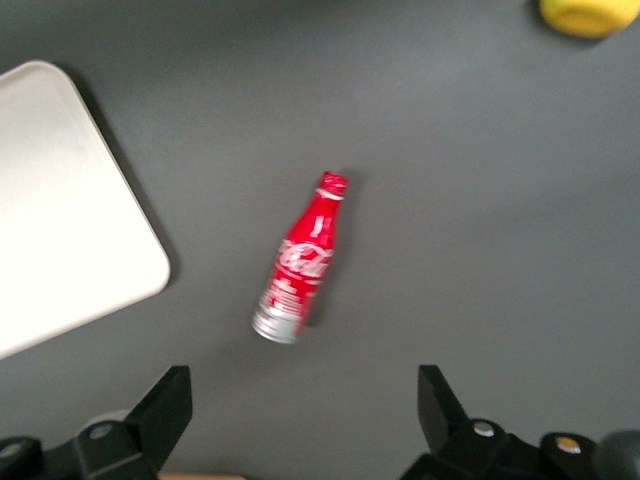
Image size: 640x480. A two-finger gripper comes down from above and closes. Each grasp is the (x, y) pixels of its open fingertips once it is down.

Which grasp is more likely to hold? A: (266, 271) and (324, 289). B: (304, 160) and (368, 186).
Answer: A

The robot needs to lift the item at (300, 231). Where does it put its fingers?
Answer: [[273, 244], [335, 267]]

